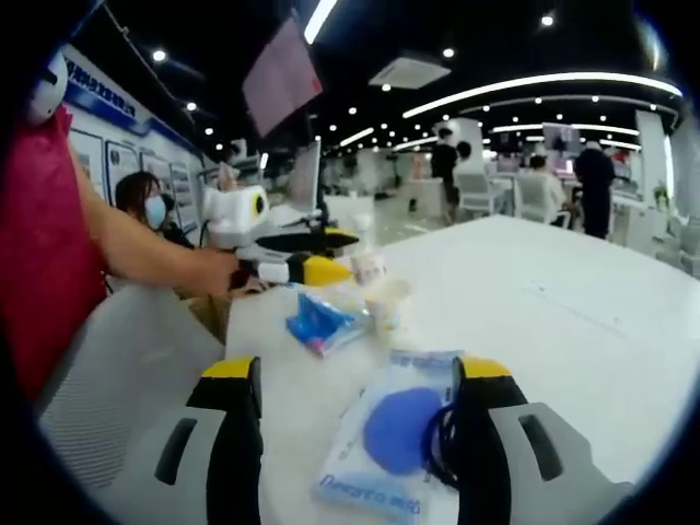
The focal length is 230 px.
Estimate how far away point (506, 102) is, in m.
3.40
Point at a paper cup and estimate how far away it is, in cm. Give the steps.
Position in the image: (387, 294)
Endpoints: (388, 278), (388, 334)
Span in pixels = 334 - 278 = 56 px
Physical span ≈ 8.5 cm
Depth = focal length · physical span / span in pixels = 230 · 8.5 / 56 = 34.9 cm
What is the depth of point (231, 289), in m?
0.27
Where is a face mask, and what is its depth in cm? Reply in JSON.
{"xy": [156, 219], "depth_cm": 58.7}
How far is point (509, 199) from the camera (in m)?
2.78
